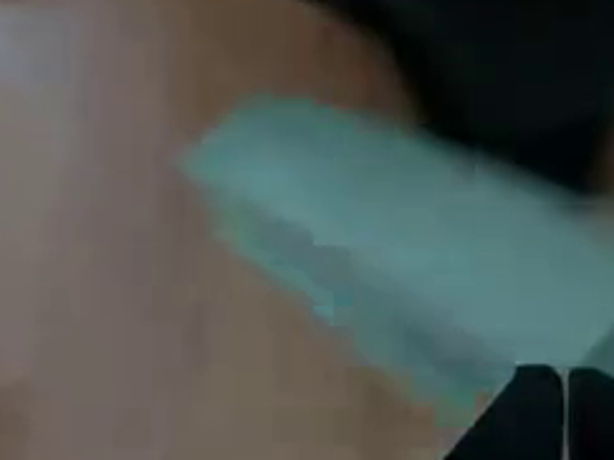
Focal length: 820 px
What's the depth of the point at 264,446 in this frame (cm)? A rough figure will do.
18 cm
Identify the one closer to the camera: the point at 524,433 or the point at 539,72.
the point at 524,433
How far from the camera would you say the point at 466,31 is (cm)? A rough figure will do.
14 cm
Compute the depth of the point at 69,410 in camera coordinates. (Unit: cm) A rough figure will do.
21 cm
